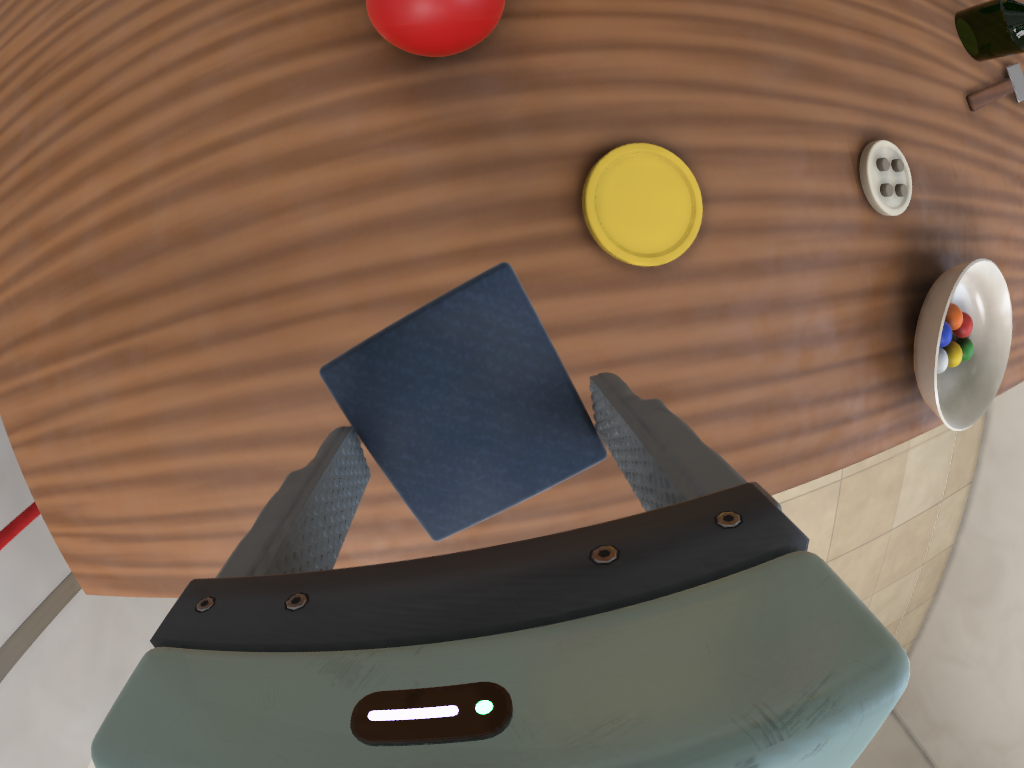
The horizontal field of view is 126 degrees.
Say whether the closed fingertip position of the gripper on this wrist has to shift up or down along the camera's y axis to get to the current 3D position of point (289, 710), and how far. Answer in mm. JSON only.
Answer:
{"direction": "down", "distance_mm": 23}

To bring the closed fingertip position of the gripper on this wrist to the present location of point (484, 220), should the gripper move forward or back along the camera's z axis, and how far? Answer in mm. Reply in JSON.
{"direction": "forward", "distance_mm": 71}

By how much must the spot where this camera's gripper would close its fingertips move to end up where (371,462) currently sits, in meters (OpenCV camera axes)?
(-0.077, 0.034, 0.107)

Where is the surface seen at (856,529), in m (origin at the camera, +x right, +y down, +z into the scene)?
(1.321, 0.558, 1.378)

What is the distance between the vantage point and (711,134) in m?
0.247

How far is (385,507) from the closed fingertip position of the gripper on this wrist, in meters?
0.153

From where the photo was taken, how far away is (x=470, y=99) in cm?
23.4

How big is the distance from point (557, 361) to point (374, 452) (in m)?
0.080

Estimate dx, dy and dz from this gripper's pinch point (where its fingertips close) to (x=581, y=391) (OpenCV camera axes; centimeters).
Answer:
(5.8, -1.3, 10.4)

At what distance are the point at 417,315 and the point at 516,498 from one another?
0.276ft

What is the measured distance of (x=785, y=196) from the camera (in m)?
0.260

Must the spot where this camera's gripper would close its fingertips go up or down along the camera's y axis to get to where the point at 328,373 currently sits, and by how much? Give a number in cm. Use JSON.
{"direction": "up", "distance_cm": 2.2}

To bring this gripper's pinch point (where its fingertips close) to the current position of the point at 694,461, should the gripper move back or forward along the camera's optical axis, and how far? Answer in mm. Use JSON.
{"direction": "back", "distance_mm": 81}

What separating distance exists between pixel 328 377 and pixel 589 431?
10.4 cm

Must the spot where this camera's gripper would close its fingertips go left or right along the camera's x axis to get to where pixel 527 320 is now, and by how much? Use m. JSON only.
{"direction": "right", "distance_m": 0.020}

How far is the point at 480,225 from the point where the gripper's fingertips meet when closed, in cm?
13.0

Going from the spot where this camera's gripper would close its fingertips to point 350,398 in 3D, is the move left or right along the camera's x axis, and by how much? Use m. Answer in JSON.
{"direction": "left", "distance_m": 0.048}

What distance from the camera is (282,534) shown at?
10.7 centimetres

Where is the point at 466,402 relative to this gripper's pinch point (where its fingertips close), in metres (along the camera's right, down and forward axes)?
(-0.003, -0.011, -0.009)

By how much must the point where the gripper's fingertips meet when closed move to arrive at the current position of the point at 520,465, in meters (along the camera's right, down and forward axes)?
(0.018, 0.015, 0.000)
